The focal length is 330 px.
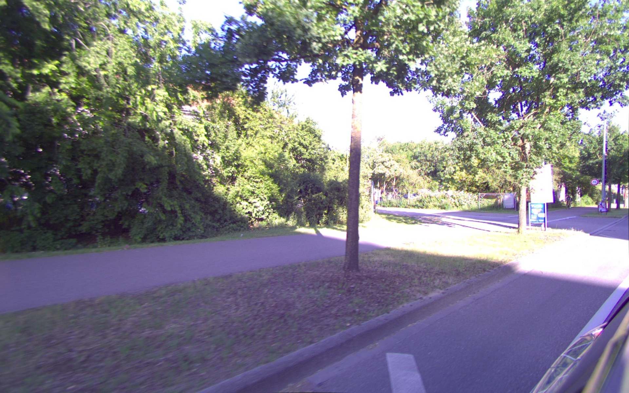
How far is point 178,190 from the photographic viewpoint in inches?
445

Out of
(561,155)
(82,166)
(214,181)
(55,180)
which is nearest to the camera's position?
(82,166)

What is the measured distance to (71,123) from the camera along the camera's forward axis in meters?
8.67

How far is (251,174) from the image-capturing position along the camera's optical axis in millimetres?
13428

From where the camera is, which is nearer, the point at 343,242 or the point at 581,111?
the point at 343,242

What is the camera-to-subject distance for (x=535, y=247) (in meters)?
8.35

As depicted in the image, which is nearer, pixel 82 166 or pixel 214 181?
pixel 82 166

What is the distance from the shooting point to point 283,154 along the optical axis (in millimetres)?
17093

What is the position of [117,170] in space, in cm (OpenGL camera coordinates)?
(-512, 56, -865)

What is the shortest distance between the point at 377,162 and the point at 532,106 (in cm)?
2851

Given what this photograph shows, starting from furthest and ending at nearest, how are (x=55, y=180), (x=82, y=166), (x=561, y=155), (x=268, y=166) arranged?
(x=561, y=155)
(x=268, y=166)
(x=55, y=180)
(x=82, y=166)

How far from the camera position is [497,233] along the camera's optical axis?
12.1 m

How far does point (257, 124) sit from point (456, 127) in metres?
9.27

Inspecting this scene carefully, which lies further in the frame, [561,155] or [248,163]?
[561,155]

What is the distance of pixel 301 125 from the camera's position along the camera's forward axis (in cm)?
1757

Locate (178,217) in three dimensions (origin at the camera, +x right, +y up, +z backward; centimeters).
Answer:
(-408, -74, -1003)

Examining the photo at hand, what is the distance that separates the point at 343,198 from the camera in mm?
17081

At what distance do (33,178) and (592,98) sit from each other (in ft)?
58.4

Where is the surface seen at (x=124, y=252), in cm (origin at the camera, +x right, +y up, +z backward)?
(-382, -118, -669)

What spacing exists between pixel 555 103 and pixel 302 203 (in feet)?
37.3

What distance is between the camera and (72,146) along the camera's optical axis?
9.00 metres

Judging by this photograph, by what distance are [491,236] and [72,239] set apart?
555 inches

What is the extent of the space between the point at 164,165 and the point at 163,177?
38 centimetres
